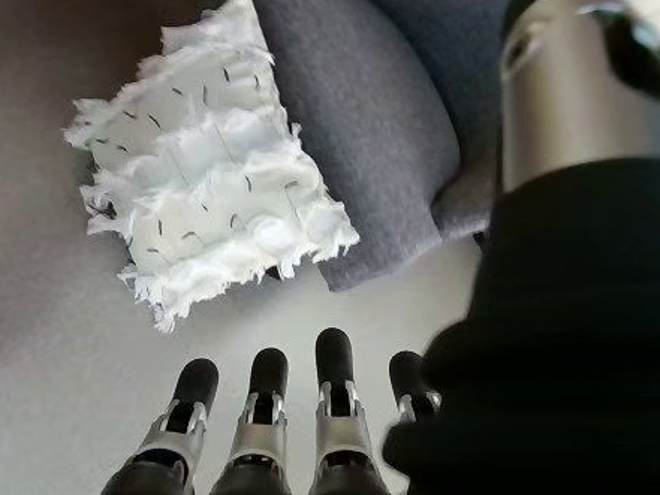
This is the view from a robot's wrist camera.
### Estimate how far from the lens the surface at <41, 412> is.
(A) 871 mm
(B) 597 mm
(B) 597 mm

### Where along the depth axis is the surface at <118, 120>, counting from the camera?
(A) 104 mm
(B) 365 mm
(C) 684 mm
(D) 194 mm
(C) 684 mm

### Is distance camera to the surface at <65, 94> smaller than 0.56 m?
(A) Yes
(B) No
(B) No

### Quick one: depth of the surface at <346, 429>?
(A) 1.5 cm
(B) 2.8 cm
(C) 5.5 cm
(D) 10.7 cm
(D) 10.7 cm

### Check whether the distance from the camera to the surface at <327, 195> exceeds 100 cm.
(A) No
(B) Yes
(A) No

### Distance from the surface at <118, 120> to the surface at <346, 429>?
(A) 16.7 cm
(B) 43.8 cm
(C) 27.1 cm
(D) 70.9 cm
(D) 70.9 cm

